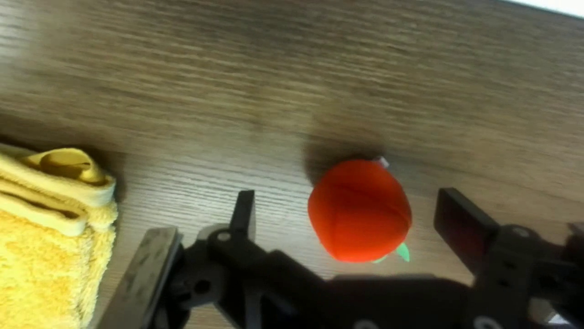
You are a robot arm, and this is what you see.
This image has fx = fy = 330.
**Question:** In the actual world, the round red soft toy vegetable at (x=357, y=215) is how far from the folded yellow cloth at (x=41, y=255)? Round it. Say it as you would aloud.
**Answer:** Eighteen centimetres.

**Question:** How far does the round red soft toy vegetable lie from the point of view of this shot? Round it. Say it as you would aloud.
**Answer:** Fifteen centimetres.

**Question:** Determine the physical width of the round red soft toy vegetable. Round it. Say it as you would aloud.
**Answer:** Five centimetres.

**Question:** What depth would a depth sensor at the camera report for the folded yellow cloth? Round it. Say it as you would aloud.
**Answer:** Nineteen centimetres.

